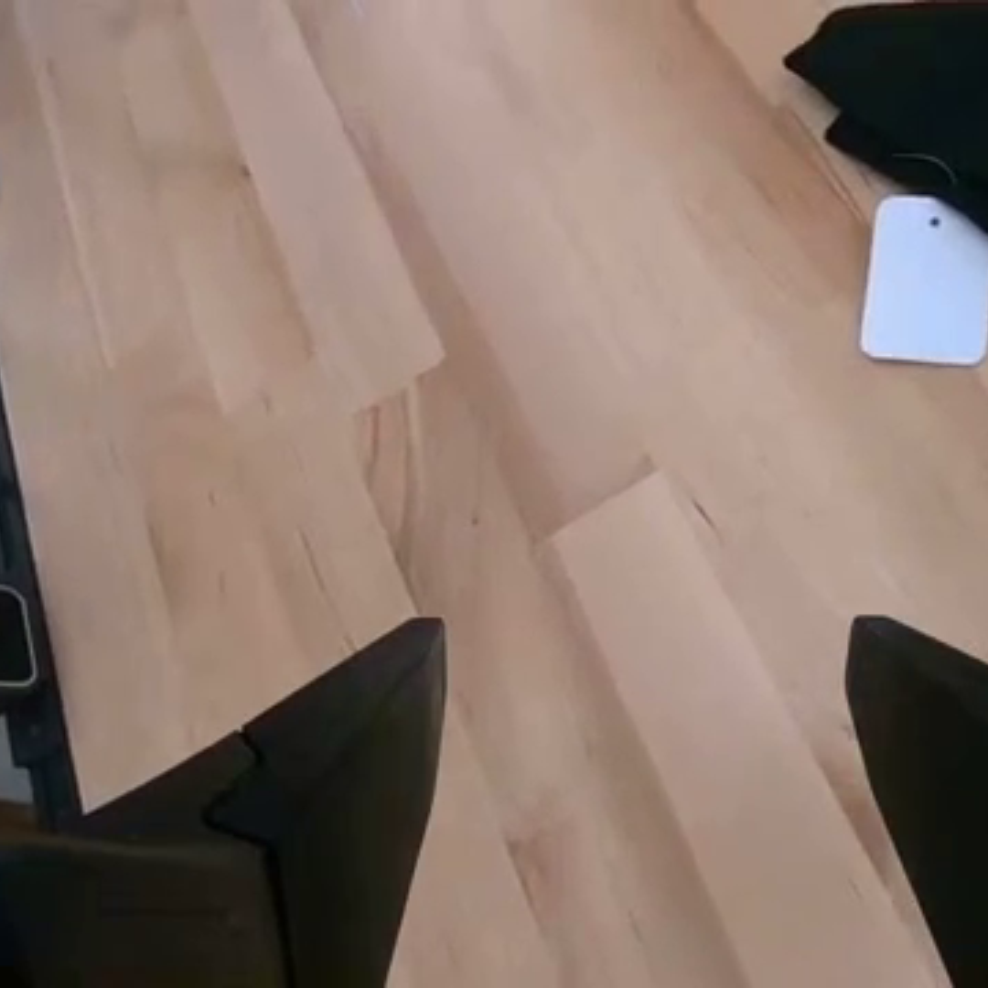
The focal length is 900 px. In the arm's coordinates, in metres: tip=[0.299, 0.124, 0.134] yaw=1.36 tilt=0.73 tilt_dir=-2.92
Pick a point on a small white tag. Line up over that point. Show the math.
Small white tag: at (934, 256)
Going straight down, the gripper lands at: (813, 720)
Gap right in the image: about 0.046 m
Gap up in the image: about 0.135 m
Image right, in the arm's axes = (cos(yaw), sin(yaw)) = (cos(1.36), sin(1.36)) = (0.209, 0.978)
Image up, in the arm's axes = (-sin(yaw), cos(yaw)) = (-0.978, 0.209)
Move = gap right * image right + gap up * image up = 0.046 * (0.209, 0.978) + 0.135 * (-0.978, 0.209) = (-0.122, 0.073) m
Goal = tip + move = (0.299, 0.124) + (-0.122, 0.073) = (0.177, 0.197) m
Distance to move = sqrt((-0.122)^2 + 0.073^2) = 0.142 m
Lined up already (within 0.02 m)? 0.142 >= 0.02, so no
